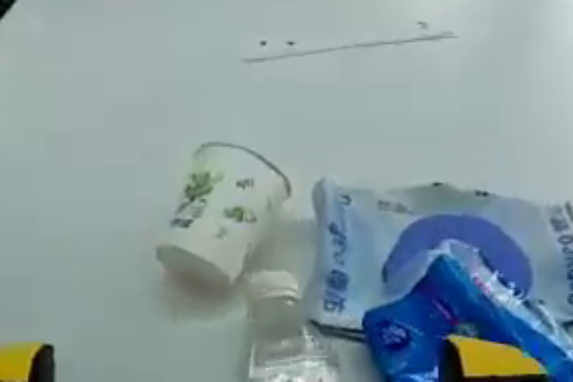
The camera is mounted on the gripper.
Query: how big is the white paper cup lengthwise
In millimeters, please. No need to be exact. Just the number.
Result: 93
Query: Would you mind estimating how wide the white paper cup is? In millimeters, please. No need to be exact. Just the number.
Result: 55
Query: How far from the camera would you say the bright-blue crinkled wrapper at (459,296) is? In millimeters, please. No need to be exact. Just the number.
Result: 202
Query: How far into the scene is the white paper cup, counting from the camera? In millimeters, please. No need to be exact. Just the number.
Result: 264
